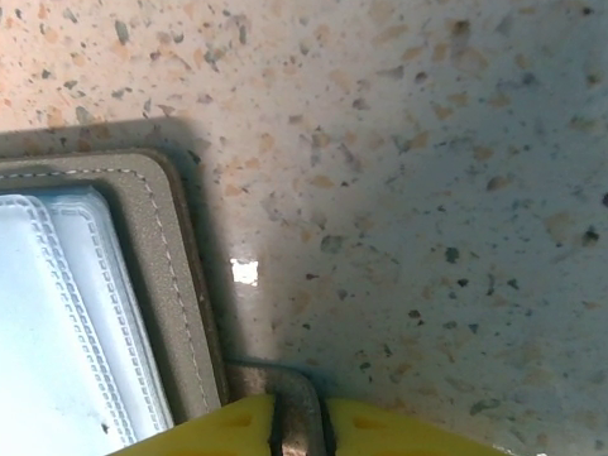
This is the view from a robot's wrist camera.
The camera is separated from the surface at (377, 331) by 8.1 centimeters.
Out of the surface at (547, 195) and the surface at (116, 420), the one further from the camera is the surface at (116, 420).
The surface at (312, 273) lies at roughly 8.0 centimeters from the camera.
The surface at (286, 351) and the surface at (547, 195) sit about 4.9 centimeters from each other.
The picture puts the surface at (149, 292) at a depth of 8.3 centimeters.
The range from the camera to the surface at (286, 351) is 8.8 centimeters.
